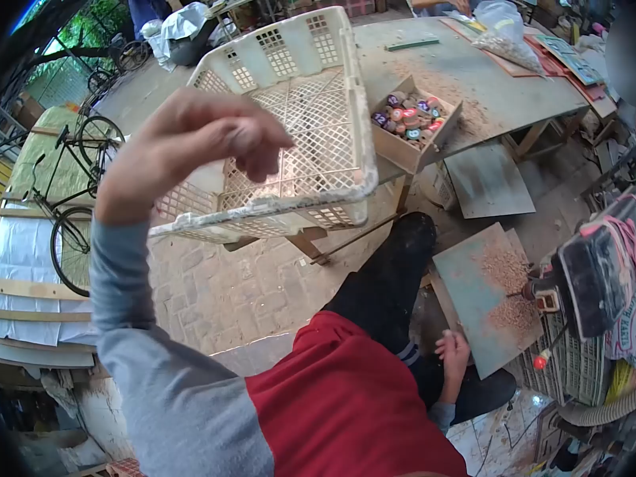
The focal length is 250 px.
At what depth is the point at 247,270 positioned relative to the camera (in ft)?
4.03

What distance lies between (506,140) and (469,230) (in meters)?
0.49

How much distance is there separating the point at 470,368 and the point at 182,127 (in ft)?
2.31

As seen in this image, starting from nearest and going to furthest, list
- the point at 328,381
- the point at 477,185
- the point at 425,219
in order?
the point at 328,381
the point at 425,219
the point at 477,185

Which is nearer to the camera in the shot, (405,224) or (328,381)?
(328,381)

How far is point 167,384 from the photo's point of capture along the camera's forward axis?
14.0cm

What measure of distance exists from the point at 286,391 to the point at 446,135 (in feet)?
1.65

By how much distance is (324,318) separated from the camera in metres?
0.52

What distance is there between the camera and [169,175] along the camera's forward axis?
0.11m

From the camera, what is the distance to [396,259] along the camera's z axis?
0.56m

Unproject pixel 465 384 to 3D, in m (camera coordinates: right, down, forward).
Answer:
(0.371, 0.375, 0.457)

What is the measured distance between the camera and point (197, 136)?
0.364 ft

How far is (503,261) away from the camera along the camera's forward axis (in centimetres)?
50.3

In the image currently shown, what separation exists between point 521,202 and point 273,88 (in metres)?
0.98

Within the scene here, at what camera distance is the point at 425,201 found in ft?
3.71

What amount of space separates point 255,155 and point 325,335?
1.330ft

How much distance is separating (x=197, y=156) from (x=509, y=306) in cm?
68.3

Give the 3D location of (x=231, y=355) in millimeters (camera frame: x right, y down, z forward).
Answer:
(-442, 587, 1078)

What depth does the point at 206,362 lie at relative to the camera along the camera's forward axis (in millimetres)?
226

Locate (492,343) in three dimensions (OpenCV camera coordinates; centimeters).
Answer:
(43.4, 26.5, 45.6)

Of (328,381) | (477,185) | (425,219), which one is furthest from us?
(477,185)

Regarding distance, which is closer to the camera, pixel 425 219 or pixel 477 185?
pixel 425 219
